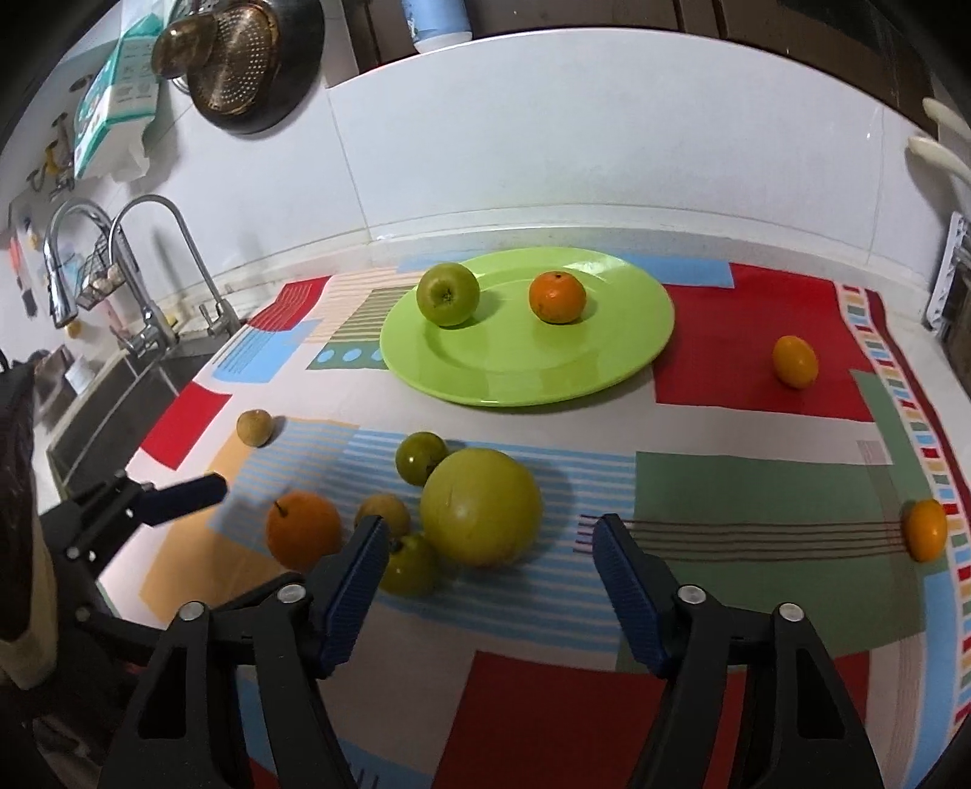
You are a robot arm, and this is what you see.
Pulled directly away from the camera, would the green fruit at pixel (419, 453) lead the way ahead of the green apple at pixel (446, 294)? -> No
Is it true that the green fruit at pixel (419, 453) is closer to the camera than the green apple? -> Yes
